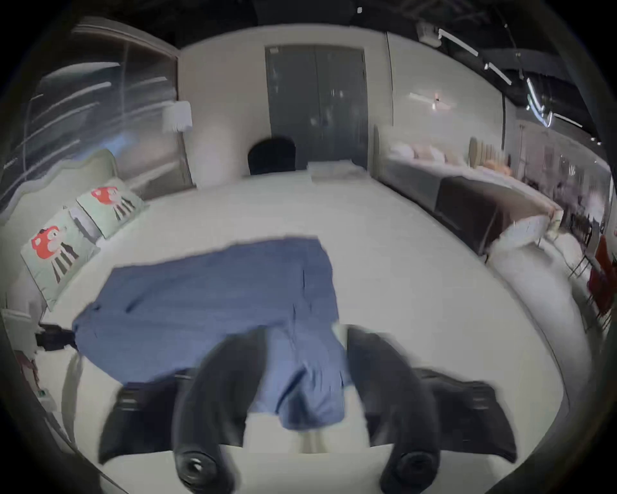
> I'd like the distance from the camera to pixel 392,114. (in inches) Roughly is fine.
84 in
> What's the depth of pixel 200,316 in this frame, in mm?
241 mm
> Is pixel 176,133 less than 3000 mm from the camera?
yes
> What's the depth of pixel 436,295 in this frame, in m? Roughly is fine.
0.26 m
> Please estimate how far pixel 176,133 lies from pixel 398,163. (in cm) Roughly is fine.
300 cm
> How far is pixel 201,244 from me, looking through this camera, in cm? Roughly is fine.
44 cm
